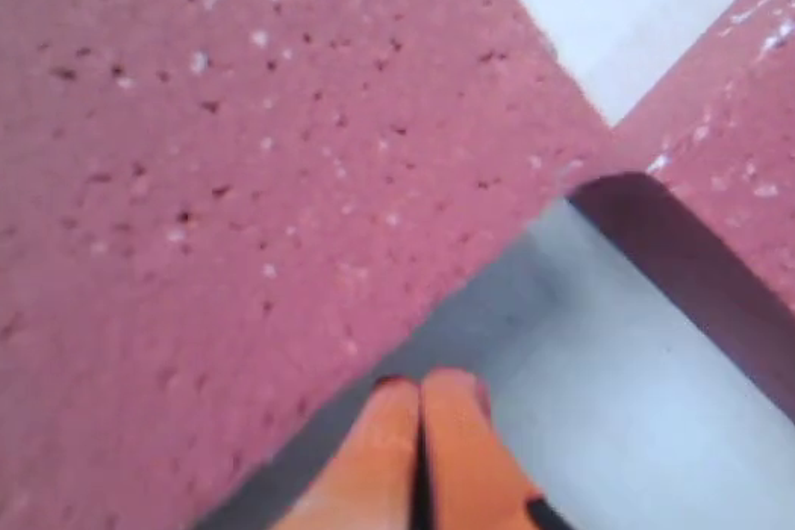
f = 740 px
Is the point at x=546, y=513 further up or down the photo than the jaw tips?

In the photo, the point at x=546, y=513 appears further down.

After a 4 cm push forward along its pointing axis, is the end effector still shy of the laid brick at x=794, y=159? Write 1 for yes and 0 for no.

0

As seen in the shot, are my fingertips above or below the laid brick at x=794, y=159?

The fingertips appear below the laid brick at x=794, y=159 in the shot.

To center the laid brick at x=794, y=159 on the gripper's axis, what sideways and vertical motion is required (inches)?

Move 2.6 in right and 1.5 in up.

